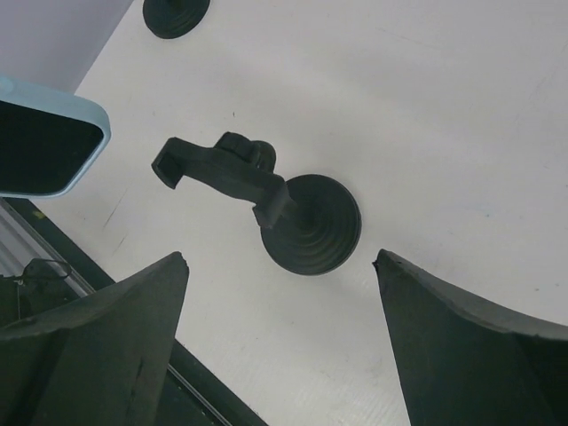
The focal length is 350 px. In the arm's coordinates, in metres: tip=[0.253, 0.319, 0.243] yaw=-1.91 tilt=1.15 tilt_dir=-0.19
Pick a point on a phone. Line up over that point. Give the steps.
Phone: at (54, 130)
Going straight down, the gripper lands at: (351, 284)
Error right in the picture ≈ -0.082 m
Error up in the picture ≈ 0.049 m
Picture right, in the arm's axes = (cos(yaw), sin(yaw)) = (cos(-1.91), sin(-1.91)) = (-0.333, -0.943)
Picture up, in the arm's axes = (-sin(yaw), cos(yaw)) = (0.943, -0.333)
Move = error right * picture right + error up * picture up = -0.082 * (-0.333, -0.943) + 0.049 * (0.943, -0.333) = (0.074, 0.061) m
New position = tip + move = (0.253, 0.319) + (0.074, 0.061) = (0.327, 0.380) m
Length of the move = sqrt(0.074^2 + 0.061^2) = 0.096 m
Lined up to begin with (within 0.02 m)? 0.096 >= 0.02, so no
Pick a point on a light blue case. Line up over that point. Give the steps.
Light blue case: at (22, 93)
Going straight down, the gripper lands at: (351, 284)
Error right in the picture ≈ -0.077 m
Error up in the picture ≈ 0.055 m
Picture right, in the arm's axes = (cos(yaw), sin(yaw)) = (cos(-1.91), sin(-1.91)) = (-0.333, -0.943)
Picture up, in the arm's axes = (-sin(yaw), cos(yaw)) = (0.943, -0.333)
Move = error right * picture right + error up * picture up = -0.077 * (-0.333, -0.943) + 0.055 * (0.943, -0.333) = (0.078, 0.054) m
New position = tip + move = (0.253, 0.319) + (0.078, 0.054) = (0.331, 0.373) m
Length of the move = sqrt(0.078^2 + 0.054^2) = 0.095 m
Lined up to begin with (within 0.02 m)? 0.095 >= 0.02, so no
